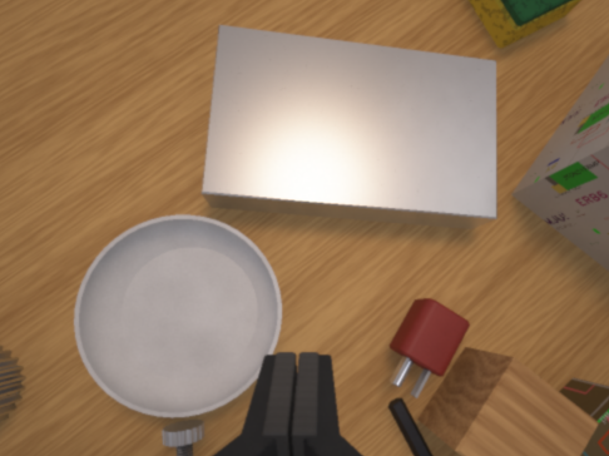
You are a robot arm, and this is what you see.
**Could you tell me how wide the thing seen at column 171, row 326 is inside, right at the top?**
4 inches.

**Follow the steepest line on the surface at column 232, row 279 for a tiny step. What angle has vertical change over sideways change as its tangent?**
0°.

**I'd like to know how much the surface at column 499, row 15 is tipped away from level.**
87°.

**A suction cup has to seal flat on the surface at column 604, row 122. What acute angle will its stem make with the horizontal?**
0°.

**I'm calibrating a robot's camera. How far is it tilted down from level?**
78°.

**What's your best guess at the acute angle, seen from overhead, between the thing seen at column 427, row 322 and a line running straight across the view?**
58°.

